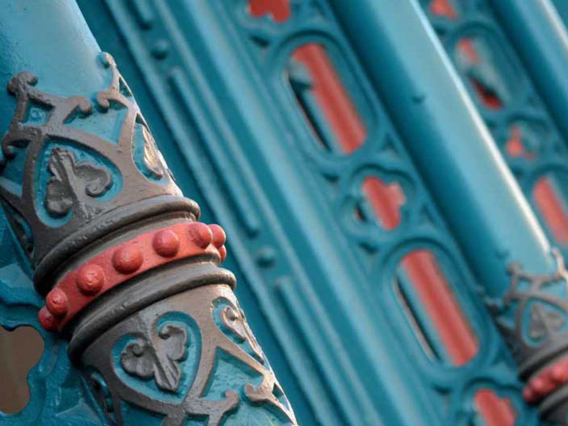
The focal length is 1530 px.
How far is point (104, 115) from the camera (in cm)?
118.6
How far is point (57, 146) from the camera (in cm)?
116.3
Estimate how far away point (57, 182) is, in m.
1.16
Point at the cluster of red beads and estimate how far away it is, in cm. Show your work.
Location: (127, 267)
Opposite edges: (38, 312), (216, 224)
Span in pixels = √((216 − 38)² + (312 − 224)²) = 199 px
Actual span ≈ 14.5 cm
Depth = focal length × actual span ÷ span in pixels = 1530 × 14.5 ÷ 199 = 111.5 cm
